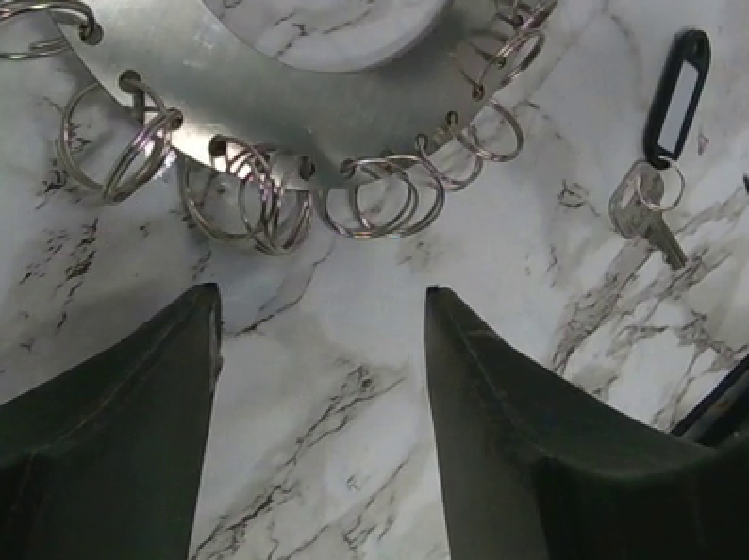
Q: What depth would a depth sensor at the camera report for the metal key at pixel <634, 219>?
(A) 31.5in
(B) 21.4in
(C) 14.6in
(D) 9.9in
A: D
Q: Give the horizontal offset in the image from the fingertips to the metal key at pixel <634, 219>.
(A) right by 4.1in
(B) left by 4.1in
A: A
